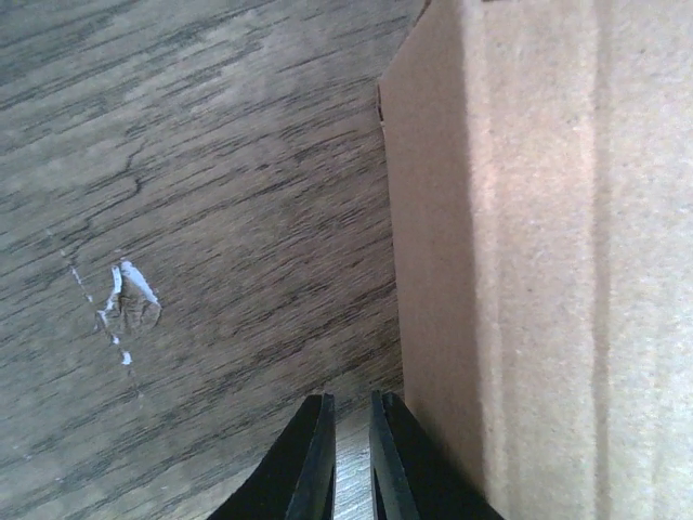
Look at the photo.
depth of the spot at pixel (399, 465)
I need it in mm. 62 mm
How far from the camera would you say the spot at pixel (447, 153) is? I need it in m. 0.064 m
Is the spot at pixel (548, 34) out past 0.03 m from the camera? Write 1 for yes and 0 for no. 1
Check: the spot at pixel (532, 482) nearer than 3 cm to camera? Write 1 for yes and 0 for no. 0
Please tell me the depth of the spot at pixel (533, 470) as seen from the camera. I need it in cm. 6.4 cm
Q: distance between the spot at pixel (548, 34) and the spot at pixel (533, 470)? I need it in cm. 6.2 cm
